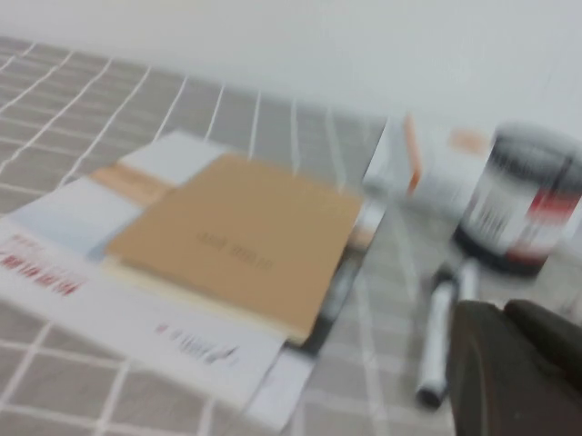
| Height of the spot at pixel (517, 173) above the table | 9 centimetres. |
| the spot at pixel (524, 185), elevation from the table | 8 centimetres. |
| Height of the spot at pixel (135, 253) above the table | 2 centimetres. |
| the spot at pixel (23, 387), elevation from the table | 0 centimetres. |
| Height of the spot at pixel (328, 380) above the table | 0 centimetres. |
